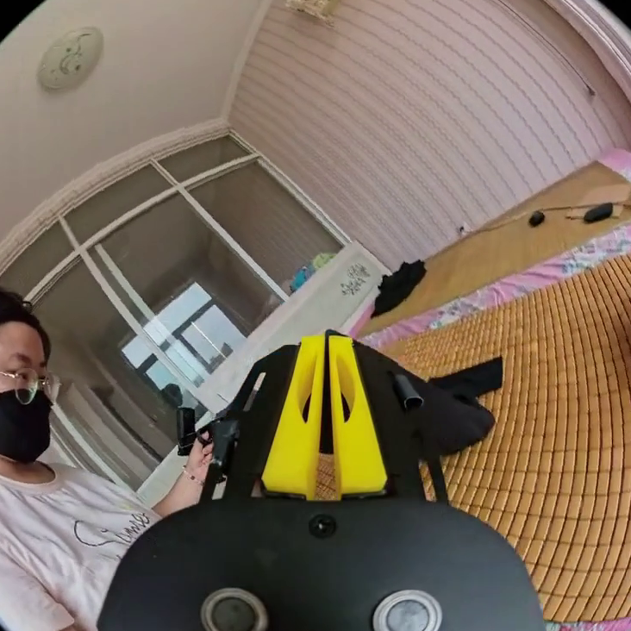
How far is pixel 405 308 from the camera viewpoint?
49.32 inches

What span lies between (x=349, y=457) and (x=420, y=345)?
0.874 m

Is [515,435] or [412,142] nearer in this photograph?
[515,435]

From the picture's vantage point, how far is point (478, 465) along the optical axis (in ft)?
1.073

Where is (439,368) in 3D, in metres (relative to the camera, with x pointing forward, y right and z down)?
(0.657, 0.372, 0.155)

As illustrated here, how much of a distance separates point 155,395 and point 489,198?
2331 mm

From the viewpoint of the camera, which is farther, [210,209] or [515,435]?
[210,209]

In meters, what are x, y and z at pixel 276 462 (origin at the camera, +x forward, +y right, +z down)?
(0.059, -0.011, 0.041)

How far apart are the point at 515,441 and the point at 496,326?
1.240ft

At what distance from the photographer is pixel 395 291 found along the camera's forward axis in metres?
1.459

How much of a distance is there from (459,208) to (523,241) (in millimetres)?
584

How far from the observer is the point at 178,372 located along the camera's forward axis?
46.41 inches

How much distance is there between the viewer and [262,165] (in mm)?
1877

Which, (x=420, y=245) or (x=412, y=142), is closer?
(x=412, y=142)

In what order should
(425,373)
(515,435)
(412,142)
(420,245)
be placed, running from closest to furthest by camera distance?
(515,435), (425,373), (412,142), (420,245)

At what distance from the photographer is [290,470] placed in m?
0.057

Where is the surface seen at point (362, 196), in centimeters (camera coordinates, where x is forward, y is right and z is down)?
(160.0, 32.7, -85.4)

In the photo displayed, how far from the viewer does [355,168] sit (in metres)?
1.492

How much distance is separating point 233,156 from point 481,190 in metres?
1.905

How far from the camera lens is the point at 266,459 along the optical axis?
60 millimetres

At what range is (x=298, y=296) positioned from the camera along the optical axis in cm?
152.8

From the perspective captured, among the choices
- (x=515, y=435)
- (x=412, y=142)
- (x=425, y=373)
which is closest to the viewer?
(x=515, y=435)

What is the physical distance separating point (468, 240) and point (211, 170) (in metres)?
1.956
